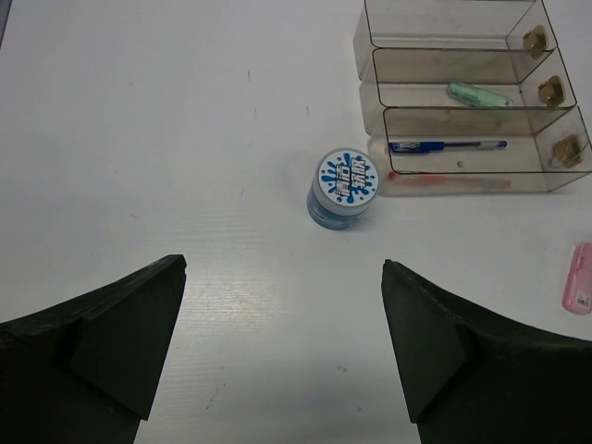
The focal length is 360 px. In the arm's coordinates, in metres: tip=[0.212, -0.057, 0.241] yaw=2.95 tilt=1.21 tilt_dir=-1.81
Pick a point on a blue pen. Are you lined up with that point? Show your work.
Blue pen: at (398, 147)
Where the gripper would land if lowered straight down: (265, 315)
Offset right in the picture ≈ 0.151 m
Offset up in the picture ≈ 0.195 m
Picture right, in the arm's axes = (cos(yaw), sin(yaw)) = (cos(2.95), sin(2.95)) = (-0.982, 0.190)
Picture up, in the arm's axes = (-sin(yaw), cos(yaw)) = (-0.190, -0.982)
Move = offset right × picture right + offset up × picture up = 0.151 × (-0.982, 0.190) + 0.195 × (-0.190, -0.982) = (-0.185, -0.163) m
Target = tip + move = (0.212, -0.057) + (-0.185, -0.163) = (0.027, -0.220) m
Distance to move = √((-0.185)² + (-0.163)²) = 0.247 m
Lined up (within 0.02 m)? 0.247 ≥ 0.02, so no
